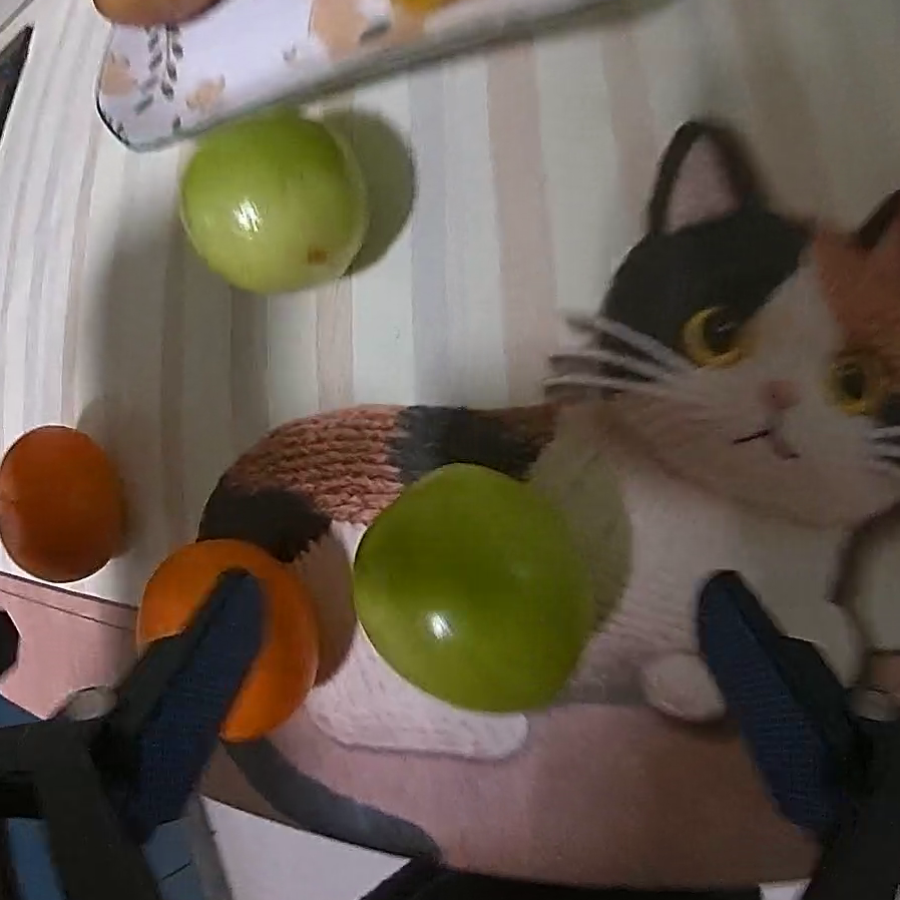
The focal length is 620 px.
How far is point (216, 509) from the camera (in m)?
0.21
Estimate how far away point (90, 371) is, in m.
0.25
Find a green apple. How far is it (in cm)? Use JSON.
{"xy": [474, 598], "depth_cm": 12.5}
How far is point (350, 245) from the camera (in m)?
0.17
